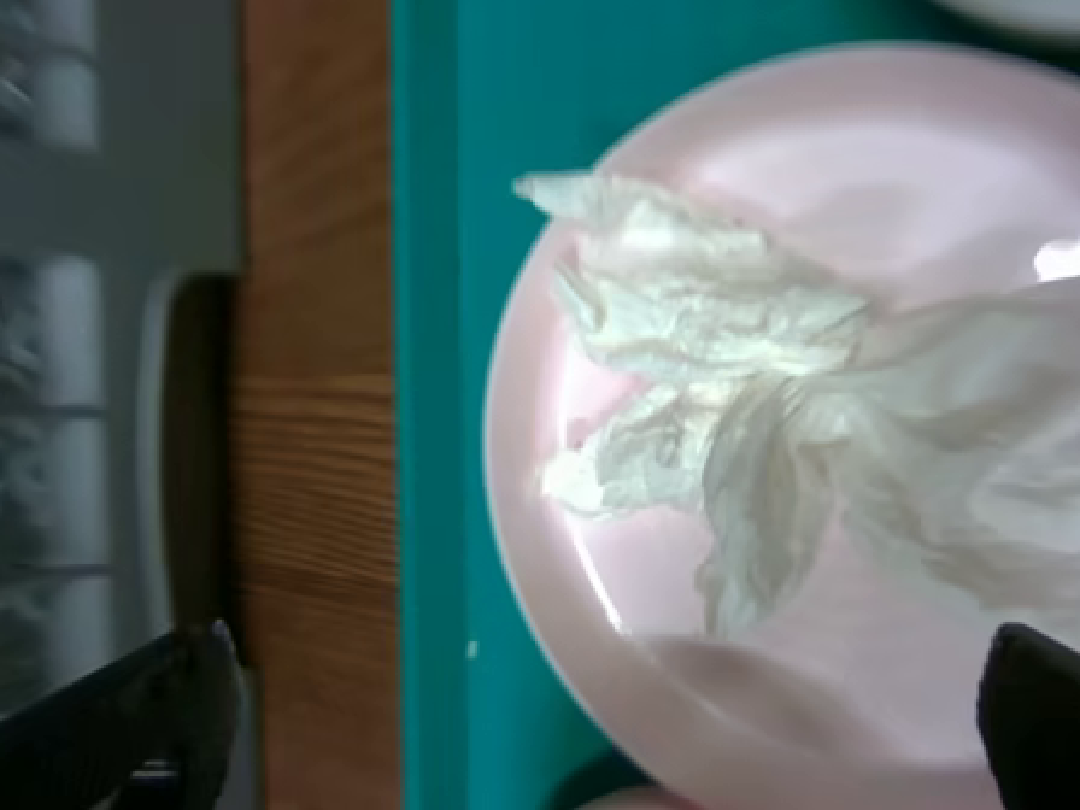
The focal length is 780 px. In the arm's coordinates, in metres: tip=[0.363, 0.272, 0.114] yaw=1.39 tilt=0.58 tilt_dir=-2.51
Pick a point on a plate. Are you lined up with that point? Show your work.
Plate: pixel (941, 167)
Spot straight below the gripper: (784, 516)
Offset right in the image ≈ 0.031 m
Offset up in the image ≈ 0.081 m
Image right, in the arm's axes = (cos(yaw), sin(yaw)) = (cos(1.39), sin(1.39)) = (0.180, 0.984)
Image up, in the arm's axes = (-sin(yaw), cos(yaw)) = (-0.984, 0.180)
Move = offset right · image right + offset up · image up = 0.031 · (0.180, 0.984) + 0.081 · (-0.984, 0.180) = (-0.074, 0.045) m
Target = tip + move = (0.363, 0.272) + (-0.074, 0.045) = (0.289, 0.317) m
Distance to move = √((-0.074)² + 0.045²) = 0.087 m
Lined up (within 0.02 m)? 0.087 ≥ 0.02, so no
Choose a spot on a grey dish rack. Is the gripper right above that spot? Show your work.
Grey dish rack: pixel (42, 56)
Spot straight below the gripper: (784, 516)
Offset right in the image ≈ -0.232 m
Offset up in the image ≈ 0.130 m
Image right, in the arm's axes = (cos(yaw), sin(yaw)) = (cos(1.39), sin(1.39)) = (0.180, 0.984)
Image up, in the arm's axes = (-sin(yaw), cos(yaw)) = (-0.984, 0.180)
Move = offset right · image right + offset up · image up = -0.232 · (0.180, 0.984) + 0.130 · (-0.984, 0.180) = (-0.170, -0.205) m
Target = tip + move = (0.363, 0.272) + (-0.170, -0.205) = (0.193, 0.067) m
Distance to move = √((-0.170)² + (-0.205)²) = 0.266 m
Lined up (within 0.02 m)? 0.266 ≥ 0.02, so no
